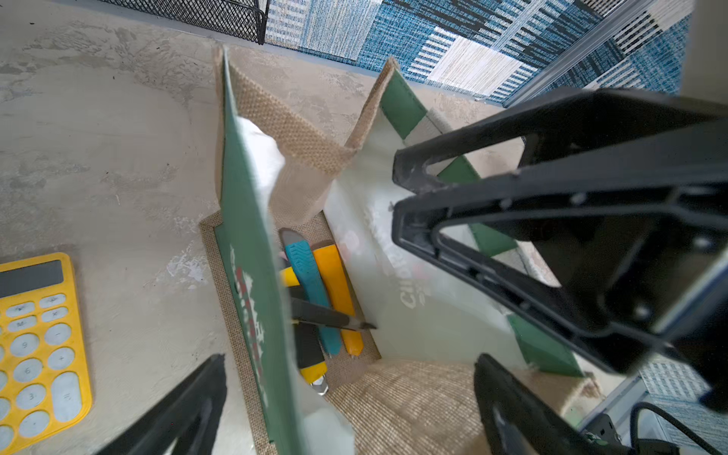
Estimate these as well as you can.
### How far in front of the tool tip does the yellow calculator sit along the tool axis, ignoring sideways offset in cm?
8.8 cm.

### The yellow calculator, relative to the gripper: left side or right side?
Left.

